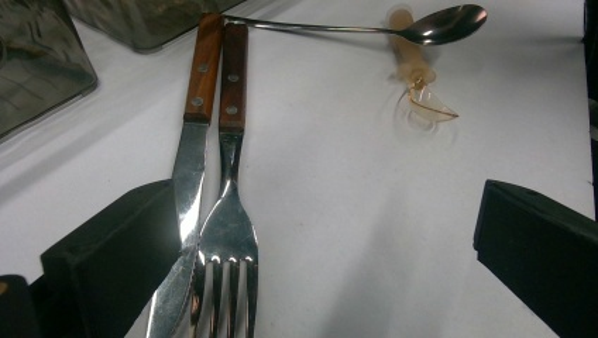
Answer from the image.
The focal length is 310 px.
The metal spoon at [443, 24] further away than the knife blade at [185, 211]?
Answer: yes
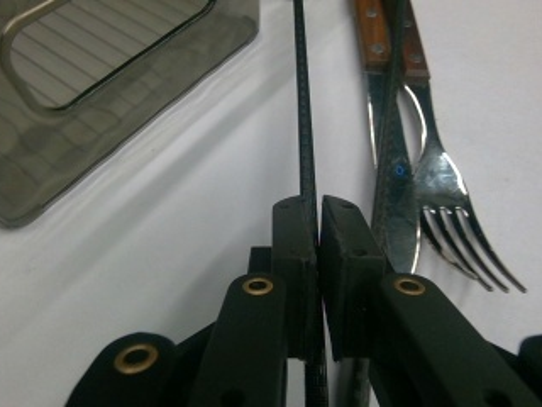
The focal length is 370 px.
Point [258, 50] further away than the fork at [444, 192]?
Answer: yes
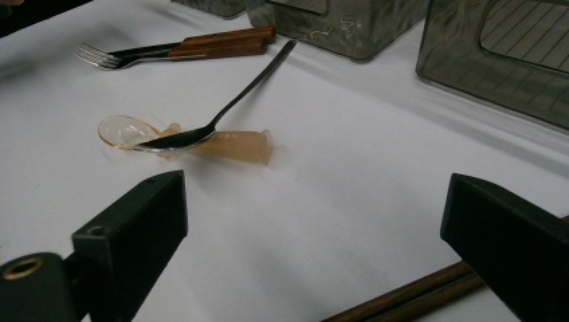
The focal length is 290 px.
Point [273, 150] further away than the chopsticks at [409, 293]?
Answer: yes
